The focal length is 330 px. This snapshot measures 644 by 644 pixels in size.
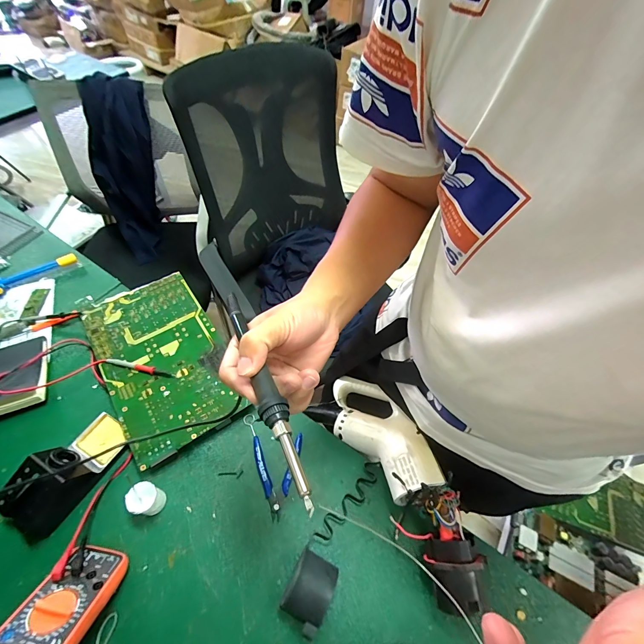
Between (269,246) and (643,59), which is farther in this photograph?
(269,246)

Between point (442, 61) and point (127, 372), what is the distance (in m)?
0.604

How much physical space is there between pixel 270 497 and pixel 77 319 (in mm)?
528

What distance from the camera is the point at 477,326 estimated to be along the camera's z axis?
0.981ft

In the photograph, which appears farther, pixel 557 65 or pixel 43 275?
pixel 43 275

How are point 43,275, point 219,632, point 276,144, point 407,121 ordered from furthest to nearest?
point 276,144, point 43,275, point 219,632, point 407,121

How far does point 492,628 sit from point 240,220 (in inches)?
41.01

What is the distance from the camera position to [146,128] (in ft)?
3.675

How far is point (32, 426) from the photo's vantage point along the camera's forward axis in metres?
0.551

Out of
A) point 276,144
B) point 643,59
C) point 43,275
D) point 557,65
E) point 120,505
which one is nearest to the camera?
point 643,59

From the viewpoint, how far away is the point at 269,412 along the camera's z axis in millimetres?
230

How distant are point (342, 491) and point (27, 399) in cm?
53.9

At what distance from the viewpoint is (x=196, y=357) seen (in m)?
0.590

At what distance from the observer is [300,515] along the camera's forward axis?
48.2 centimetres

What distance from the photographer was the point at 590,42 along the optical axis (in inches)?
6.35

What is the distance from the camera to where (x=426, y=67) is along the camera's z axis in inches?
8.81

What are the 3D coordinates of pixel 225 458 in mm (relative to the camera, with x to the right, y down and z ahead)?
(-157, 222, 531)

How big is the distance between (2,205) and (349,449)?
1.051 meters

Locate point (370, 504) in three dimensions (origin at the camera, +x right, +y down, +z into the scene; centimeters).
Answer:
(7.5, 28.1, 50.3)

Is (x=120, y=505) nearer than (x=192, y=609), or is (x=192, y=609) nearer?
(x=192, y=609)

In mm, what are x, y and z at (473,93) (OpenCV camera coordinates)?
(97, -146, 209)

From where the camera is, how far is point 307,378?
0.872 feet

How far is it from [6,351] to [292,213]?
31.81 inches
